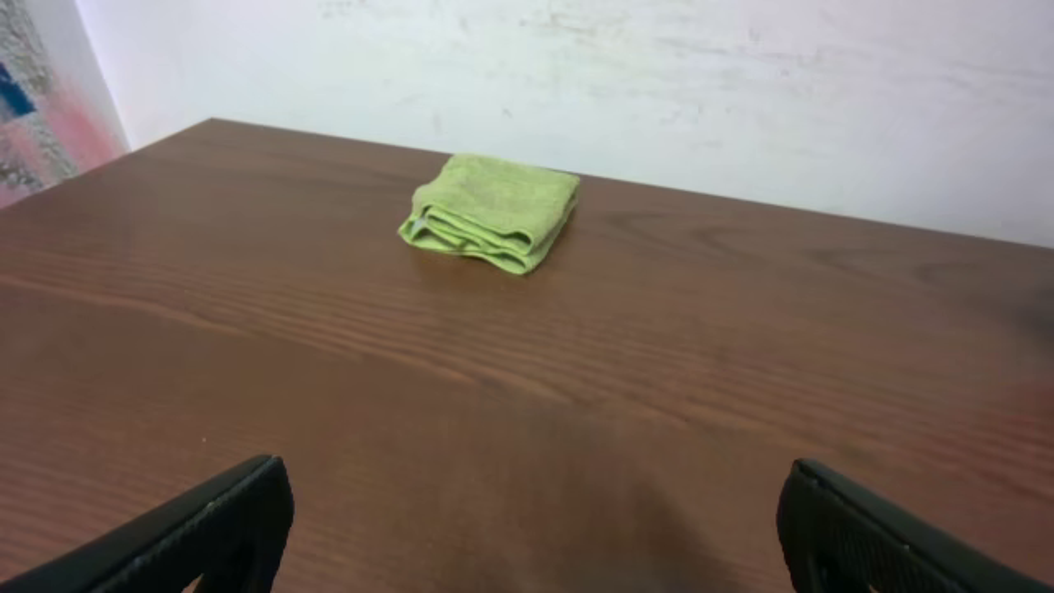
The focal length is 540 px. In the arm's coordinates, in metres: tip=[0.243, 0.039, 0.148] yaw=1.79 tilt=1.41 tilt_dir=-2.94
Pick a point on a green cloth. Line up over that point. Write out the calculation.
Green cloth: at (491, 208)
Where the gripper would land: below the image
Error right in the image ≈ -0.025 m
Error up in the image ≈ 0.363 m
Image right, in the arm's axes = (cos(yaw), sin(yaw)) = (cos(1.79), sin(1.79)) = (-0.217, 0.976)
Image up, in the arm's axes = (-sin(yaw), cos(yaw)) = (-0.976, -0.217)
Move = error right × image right + error up × image up = -0.025 × (-0.217, 0.976) + 0.363 × (-0.976, -0.217) = (-0.349, -0.103) m
Goal = tip + move = (0.243, 0.039) + (-0.349, -0.103) = (-0.106, -0.064) m
Distance to move = √((-0.349)² + (-0.103)²) = 0.364 m
Already lined up (within 0.02 m)? 0.364 ≥ 0.02, so no
